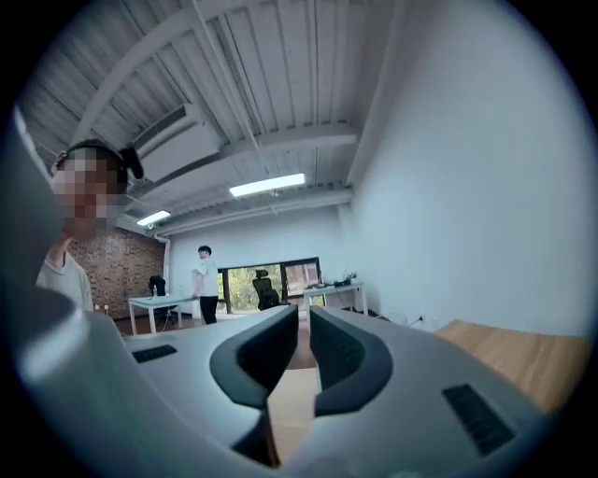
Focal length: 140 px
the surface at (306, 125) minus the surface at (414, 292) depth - 0.47 metres
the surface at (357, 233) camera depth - 2.82 metres
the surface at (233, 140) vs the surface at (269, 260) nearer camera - the surface at (233, 140)
